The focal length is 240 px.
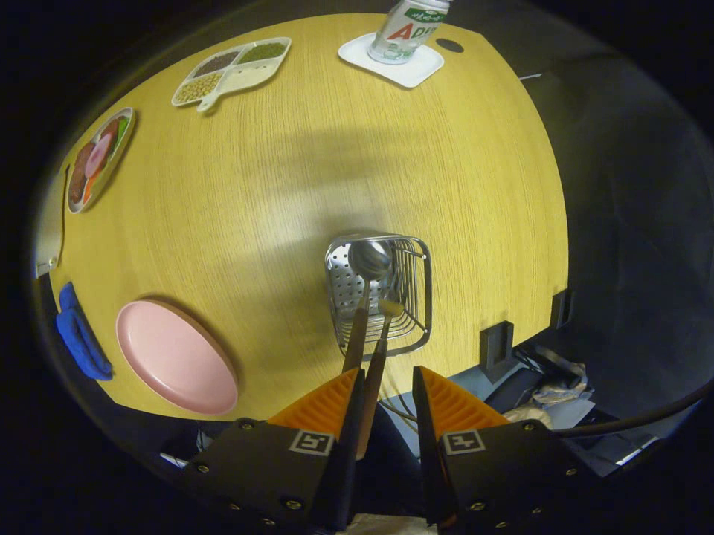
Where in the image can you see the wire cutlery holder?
(381, 293)

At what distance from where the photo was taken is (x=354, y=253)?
0.812 ft

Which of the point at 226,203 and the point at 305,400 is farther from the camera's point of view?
the point at 226,203

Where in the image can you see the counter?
(268, 201)

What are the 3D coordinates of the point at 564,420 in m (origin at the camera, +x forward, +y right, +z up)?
(0.558, 0.890, -0.797)

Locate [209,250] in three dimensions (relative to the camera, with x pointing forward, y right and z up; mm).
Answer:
(242, -169, 24)

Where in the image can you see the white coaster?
[393,62]

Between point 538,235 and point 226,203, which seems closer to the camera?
point 226,203

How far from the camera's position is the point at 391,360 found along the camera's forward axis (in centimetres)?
30.0

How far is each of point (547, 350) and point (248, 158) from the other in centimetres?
127.6

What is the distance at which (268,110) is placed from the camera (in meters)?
0.221

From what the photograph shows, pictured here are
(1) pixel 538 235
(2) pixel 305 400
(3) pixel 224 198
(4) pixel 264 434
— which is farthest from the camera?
(1) pixel 538 235

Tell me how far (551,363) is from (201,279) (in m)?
1.240

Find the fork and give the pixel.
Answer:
[379,349]

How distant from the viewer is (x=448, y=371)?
324mm

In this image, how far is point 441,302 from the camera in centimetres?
29.4

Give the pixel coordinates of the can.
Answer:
(408, 28)

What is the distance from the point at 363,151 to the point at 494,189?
18.2cm

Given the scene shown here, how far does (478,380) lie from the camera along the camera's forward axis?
3.399 feet

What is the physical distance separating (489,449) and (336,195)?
26.5cm

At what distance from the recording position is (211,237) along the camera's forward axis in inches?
9.44

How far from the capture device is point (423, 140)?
253 mm
